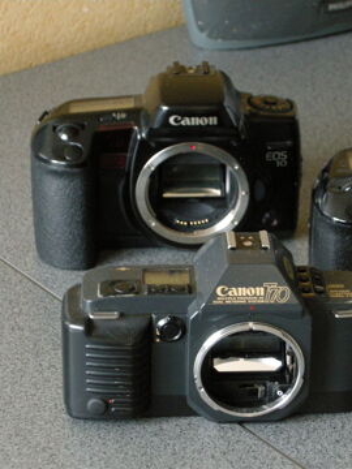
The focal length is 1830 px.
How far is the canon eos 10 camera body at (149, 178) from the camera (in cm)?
107.5
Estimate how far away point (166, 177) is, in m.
1.040
